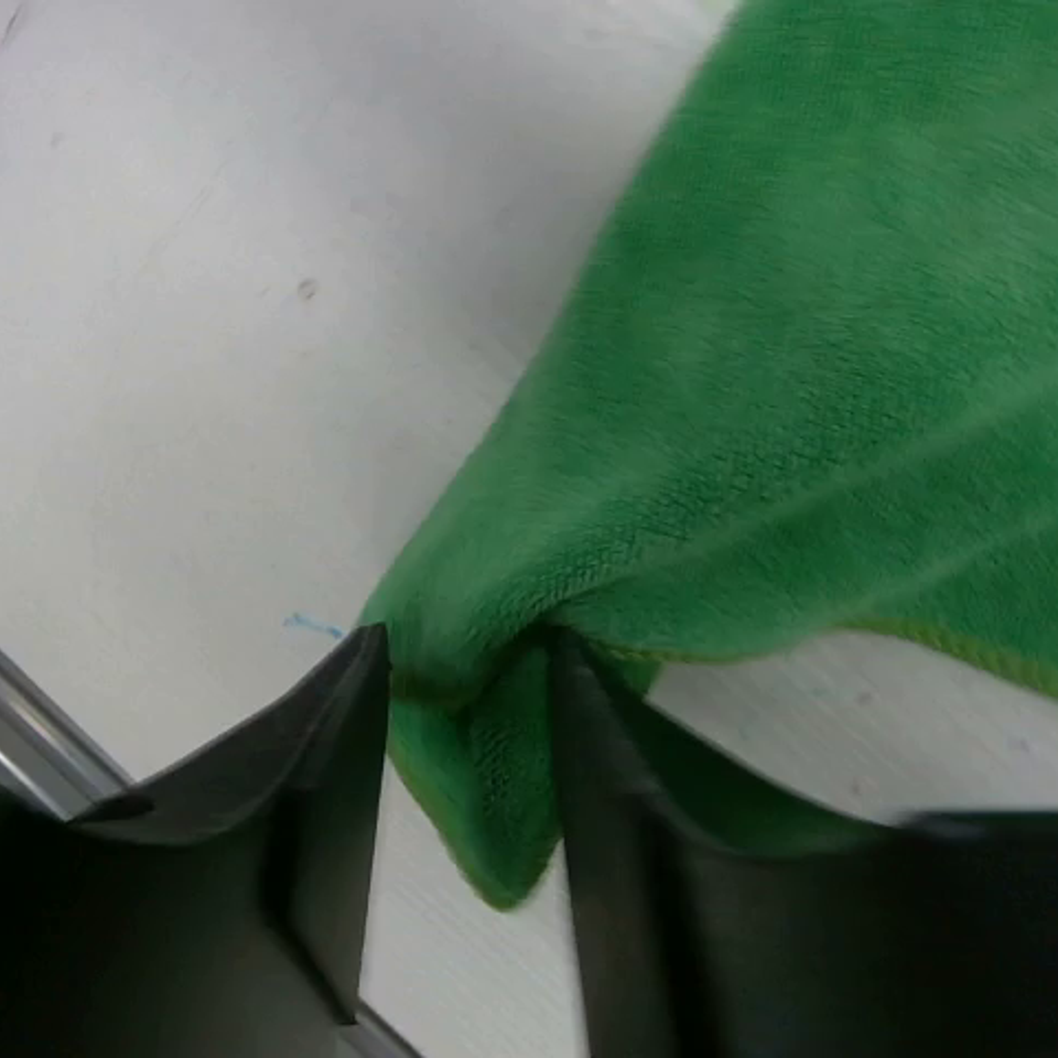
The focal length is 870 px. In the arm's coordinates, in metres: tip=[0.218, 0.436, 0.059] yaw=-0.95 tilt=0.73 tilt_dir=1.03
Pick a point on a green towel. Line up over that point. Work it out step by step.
Green towel: pixel (840, 386)
Spot straight below the gripper: (465, 647)
Error right in the image ≈ 0.058 m
Error up in the image ≈ 0.043 m
Image right, in the arm's axes = (cos(yaw), sin(yaw)) = (cos(-0.95), sin(-0.95)) = (0.582, -0.813)
Image up, in the arm's axes = (-sin(yaw), cos(yaw)) = (0.813, 0.582)
Move = error right × image right + error up × image up = 0.058 × (0.582, -0.813) + 0.043 × (0.813, 0.582) = (0.069, -0.022) m
New position = tip + move = (0.218, 0.436) + (0.069, -0.022) = (0.287, 0.414) m
Distance to move = √(0.069² + (-0.022)²) = 0.072 m
Already lined up (within 0.02 m)? 0.072 ≥ 0.02, so no
